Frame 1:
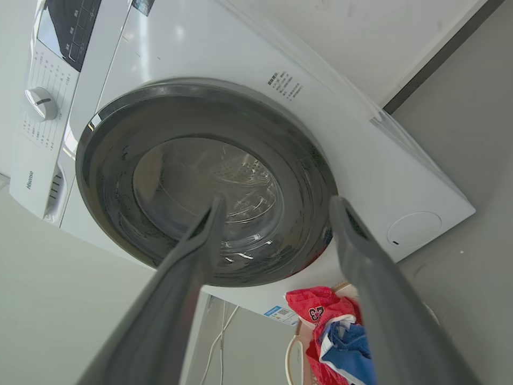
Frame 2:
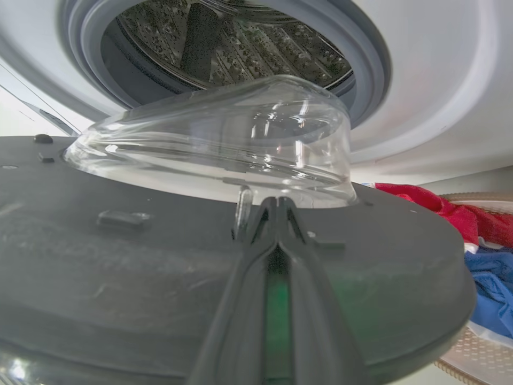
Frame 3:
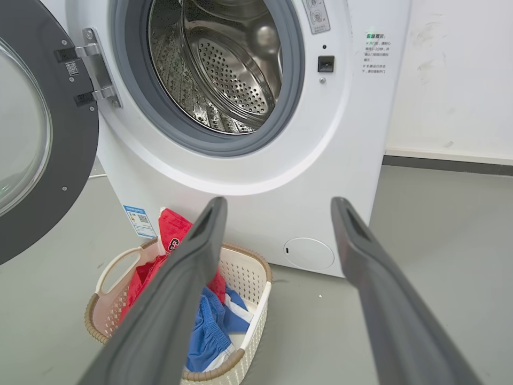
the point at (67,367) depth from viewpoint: 54 centimeters
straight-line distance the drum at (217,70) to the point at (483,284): 90 centimeters
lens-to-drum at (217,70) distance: 80 centimeters
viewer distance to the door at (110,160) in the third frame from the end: 46 centimeters
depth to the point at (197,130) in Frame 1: 42 centimeters
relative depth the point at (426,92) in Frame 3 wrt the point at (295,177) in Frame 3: 35 centimeters
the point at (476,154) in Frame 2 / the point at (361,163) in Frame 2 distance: 16 centimeters
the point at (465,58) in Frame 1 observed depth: 77 centimeters
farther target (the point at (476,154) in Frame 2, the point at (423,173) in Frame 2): the point at (423,173) in Frame 2
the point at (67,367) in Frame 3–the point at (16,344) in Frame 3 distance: 16 centimeters
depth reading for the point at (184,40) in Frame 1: 37 centimeters
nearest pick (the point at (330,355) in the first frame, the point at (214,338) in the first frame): the point at (330,355) in the first frame
